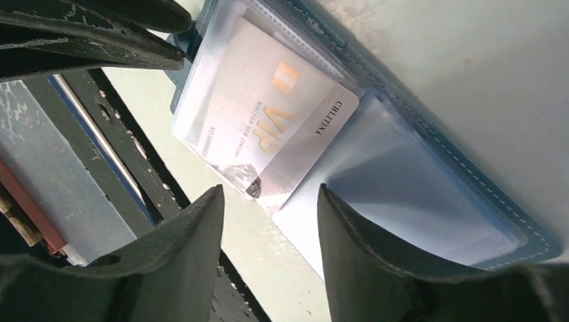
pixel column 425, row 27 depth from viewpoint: 4.1 inches
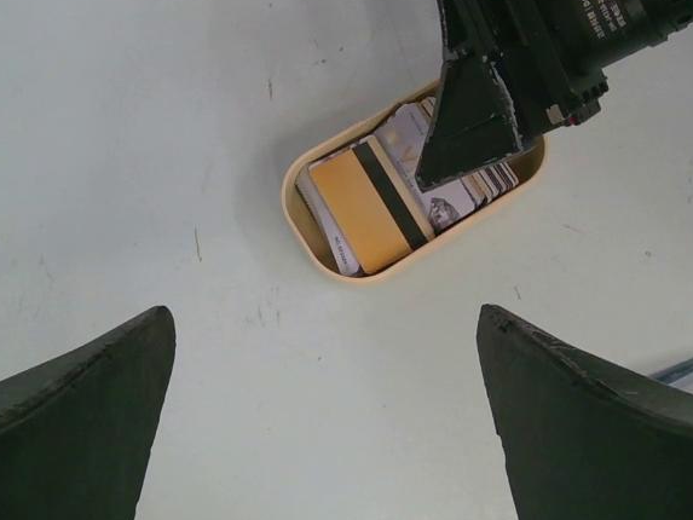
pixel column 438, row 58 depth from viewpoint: 16.8 inches
